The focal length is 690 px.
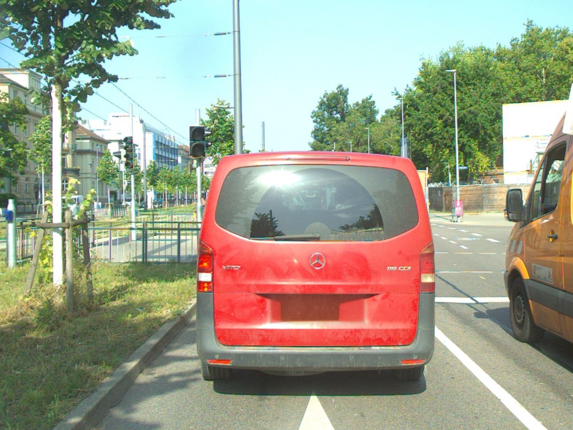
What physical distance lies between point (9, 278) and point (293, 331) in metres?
9.01

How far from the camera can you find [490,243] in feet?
75.9

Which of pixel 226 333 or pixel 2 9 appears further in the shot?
pixel 2 9

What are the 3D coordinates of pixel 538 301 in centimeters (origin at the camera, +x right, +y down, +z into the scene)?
(262, 86, 713)

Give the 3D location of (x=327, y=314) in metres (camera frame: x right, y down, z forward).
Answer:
(0.30, 0.69, 5.09)

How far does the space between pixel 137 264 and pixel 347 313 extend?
10446 millimetres

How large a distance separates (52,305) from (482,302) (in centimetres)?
606

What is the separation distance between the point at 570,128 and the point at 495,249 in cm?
1513

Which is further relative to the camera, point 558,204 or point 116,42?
point 116,42

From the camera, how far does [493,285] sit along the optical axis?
40.1ft

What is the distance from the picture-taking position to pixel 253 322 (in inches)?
197

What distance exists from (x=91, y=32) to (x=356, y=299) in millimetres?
5034

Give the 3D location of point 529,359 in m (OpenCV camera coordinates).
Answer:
(2.33, 1.33, 6.59)

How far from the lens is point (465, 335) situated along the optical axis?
7796 mm

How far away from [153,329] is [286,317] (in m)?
2.79

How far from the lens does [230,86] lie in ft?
83.1

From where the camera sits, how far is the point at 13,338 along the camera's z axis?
7209 mm

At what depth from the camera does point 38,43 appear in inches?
336

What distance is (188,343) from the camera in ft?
24.3

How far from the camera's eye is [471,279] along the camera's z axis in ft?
43.7

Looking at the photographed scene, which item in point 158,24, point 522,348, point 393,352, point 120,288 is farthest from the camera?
point 120,288

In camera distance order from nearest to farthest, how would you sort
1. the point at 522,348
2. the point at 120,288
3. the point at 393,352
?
the point at 393,352
the point at 522,348
the point at 120,288

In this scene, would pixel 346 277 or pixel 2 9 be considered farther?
pixel 2 9
